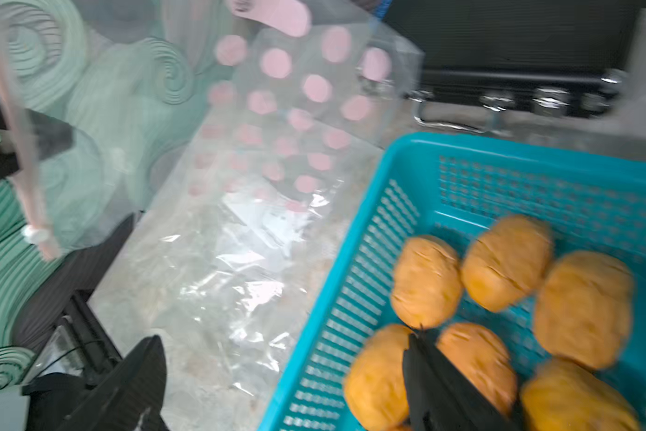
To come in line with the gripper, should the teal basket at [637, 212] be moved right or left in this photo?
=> left
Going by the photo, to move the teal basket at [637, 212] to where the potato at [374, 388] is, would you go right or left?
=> left
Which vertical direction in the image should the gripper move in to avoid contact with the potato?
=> up
